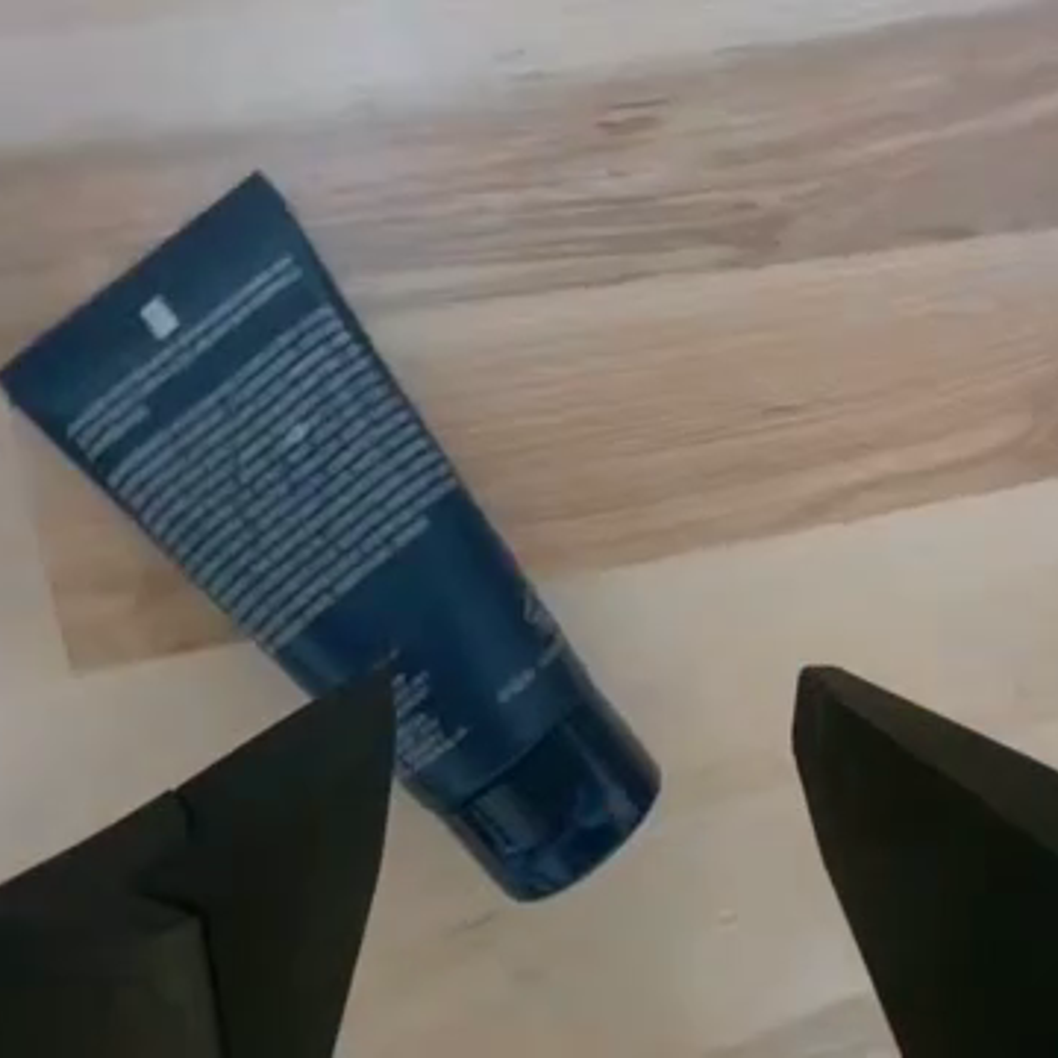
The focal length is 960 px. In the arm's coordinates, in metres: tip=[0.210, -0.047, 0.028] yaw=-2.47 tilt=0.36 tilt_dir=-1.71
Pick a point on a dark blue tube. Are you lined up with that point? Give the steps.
Dark blue tube: at (295, 442)
Spot straight below the gripper: (555, 664)
Error right in the image ≈ -0.034 m
Error up in the image ≈ 0.031 m
Image right, in the arm's axes = (cos(yaw), sin(yaw)) = (cos(-2.47), sin(-2.47)) = (-0.783, -0.622)
Image up, in the arm's axes = (-sin(yaw), cos(yaw)) = (0.622, -0.783)
Move = error right × image right + error up × image up = -0.034 × (-0.783, -0.622) + 0.031 × (0.622, -0.783) = (0.046, -0.003) m
Target = tip + move = (0.210, -0.047) + (0.046, -0.003) = (0.256, -0.050) m
Length of the move = √(0.046² + (-0.003)²) = 0.046 m
Lined up (within 0.02 m)? 0.046 ≥ 0.02, so no
